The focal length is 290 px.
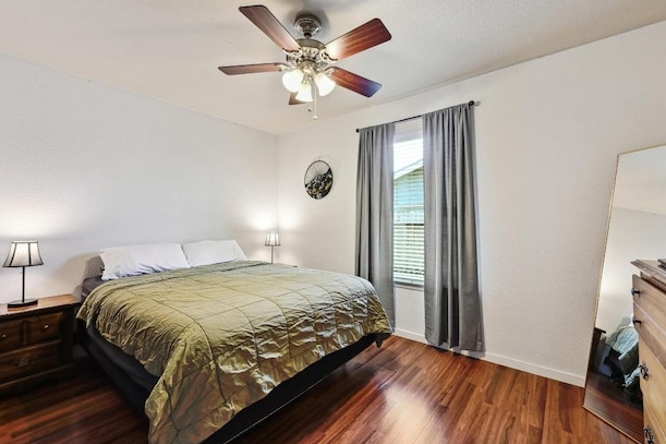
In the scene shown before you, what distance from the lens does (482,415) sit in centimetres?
191

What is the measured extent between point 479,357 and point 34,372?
3626mm

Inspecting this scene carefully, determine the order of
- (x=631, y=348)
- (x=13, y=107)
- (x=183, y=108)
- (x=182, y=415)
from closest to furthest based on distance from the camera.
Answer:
1. (x=182, y=415)
2. (x=631, y=348)
3. (x=13, y=107)
4. (x=183, y=108)

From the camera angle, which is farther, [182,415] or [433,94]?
[433,94]

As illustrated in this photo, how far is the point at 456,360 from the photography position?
267 centimetres

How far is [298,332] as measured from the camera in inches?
69.9

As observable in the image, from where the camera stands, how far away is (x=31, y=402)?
1.99 m

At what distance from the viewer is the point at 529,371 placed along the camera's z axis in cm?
246

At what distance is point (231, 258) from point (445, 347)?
2552mm

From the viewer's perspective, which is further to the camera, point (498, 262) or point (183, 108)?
point (183, 108)

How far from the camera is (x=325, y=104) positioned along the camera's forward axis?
3373mm

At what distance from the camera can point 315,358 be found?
186cm

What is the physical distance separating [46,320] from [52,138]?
5.15 ft

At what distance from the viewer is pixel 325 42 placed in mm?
2188

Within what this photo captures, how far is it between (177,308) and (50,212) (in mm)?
1895

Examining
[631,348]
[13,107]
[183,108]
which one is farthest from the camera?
[183,108]

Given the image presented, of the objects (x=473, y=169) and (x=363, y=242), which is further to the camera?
(x=363, y=242)

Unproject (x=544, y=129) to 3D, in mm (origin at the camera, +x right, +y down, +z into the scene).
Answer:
(1727, -756, 2408)

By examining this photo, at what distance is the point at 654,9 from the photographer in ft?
6.16

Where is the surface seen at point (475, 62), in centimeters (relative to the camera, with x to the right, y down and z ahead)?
(121, -135, 250)

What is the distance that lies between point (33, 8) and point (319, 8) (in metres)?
1.82

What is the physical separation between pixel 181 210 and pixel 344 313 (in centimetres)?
242

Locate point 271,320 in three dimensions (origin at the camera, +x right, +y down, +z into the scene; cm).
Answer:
(-35, 57, 166)
